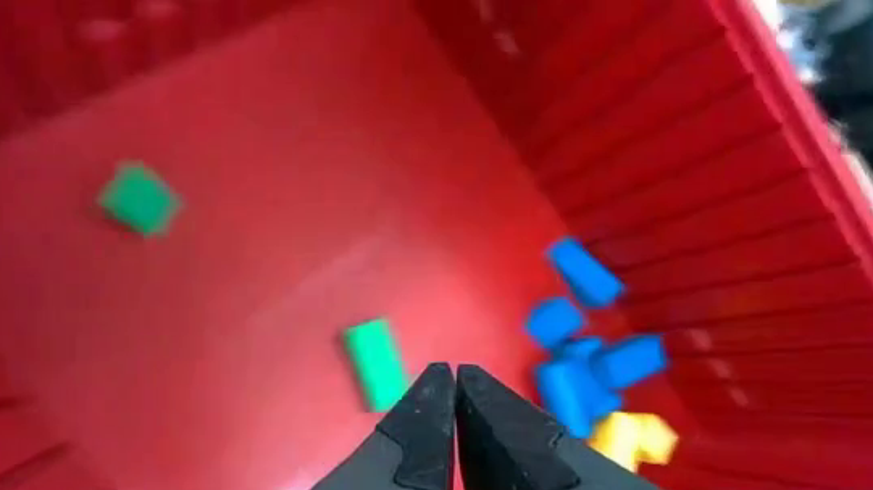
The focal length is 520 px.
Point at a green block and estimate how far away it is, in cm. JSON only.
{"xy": [367, 337], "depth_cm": 35.7}
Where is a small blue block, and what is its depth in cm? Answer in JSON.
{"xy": [593, 282], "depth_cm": 45.6}
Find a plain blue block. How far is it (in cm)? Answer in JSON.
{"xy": [557, 392], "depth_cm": 41.4}
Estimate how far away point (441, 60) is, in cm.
44.4
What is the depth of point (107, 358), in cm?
31.0
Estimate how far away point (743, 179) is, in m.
0.342
